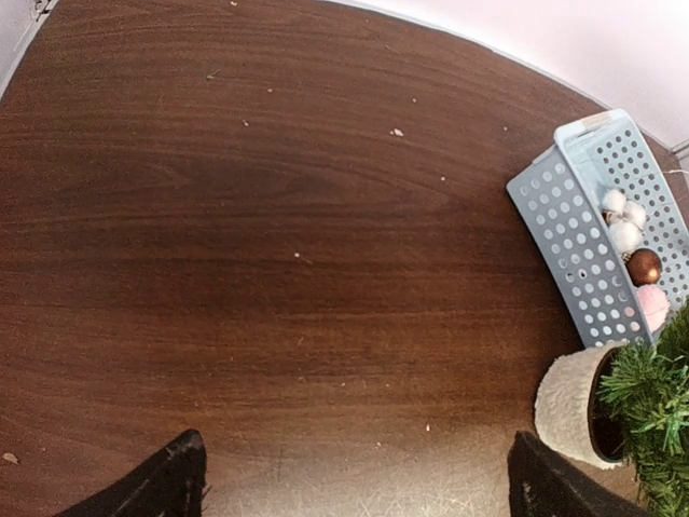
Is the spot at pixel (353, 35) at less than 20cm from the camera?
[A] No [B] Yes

A

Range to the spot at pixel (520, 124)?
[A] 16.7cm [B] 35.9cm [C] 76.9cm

B

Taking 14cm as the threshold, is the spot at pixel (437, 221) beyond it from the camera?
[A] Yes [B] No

A

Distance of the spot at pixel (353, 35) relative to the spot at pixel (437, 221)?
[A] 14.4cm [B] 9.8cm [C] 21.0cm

C

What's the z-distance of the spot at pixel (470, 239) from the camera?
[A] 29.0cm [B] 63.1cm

A

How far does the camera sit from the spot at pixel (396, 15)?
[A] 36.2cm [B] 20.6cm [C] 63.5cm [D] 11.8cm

A

